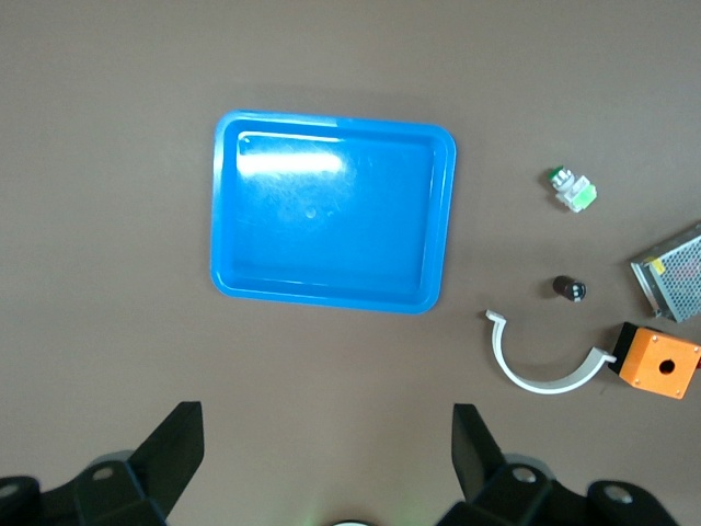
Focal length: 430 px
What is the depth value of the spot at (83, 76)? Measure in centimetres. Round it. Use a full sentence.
The camera's distance to the spot at (83, 76) comes out to 61 cm.
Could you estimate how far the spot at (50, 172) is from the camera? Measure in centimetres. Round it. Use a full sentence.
The distance from the camera to the spot at (50, 172) is 63 cm.
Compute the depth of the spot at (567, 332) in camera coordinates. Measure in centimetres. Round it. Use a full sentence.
The z-distance from the camera to the spot at (567, 332) is 64 cm.
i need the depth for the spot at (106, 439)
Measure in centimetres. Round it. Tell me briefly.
The depth at the spot at (106, 439) is 70 cm.
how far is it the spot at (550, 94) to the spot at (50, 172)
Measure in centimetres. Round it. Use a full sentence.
A string stretched from the spot at (550, 94) to the spot at (50, 172) would measure 74 cm.
